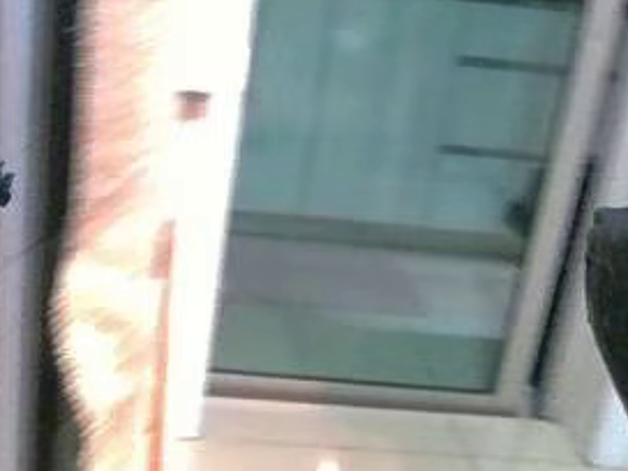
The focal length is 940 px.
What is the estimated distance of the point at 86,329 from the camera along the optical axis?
0.278 meters

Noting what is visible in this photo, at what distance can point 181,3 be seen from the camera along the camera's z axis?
266 millimetres

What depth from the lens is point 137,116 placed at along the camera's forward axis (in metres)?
0.262

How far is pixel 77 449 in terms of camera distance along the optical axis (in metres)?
0.292

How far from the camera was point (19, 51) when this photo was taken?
0.772ft

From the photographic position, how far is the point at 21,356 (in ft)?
0.892
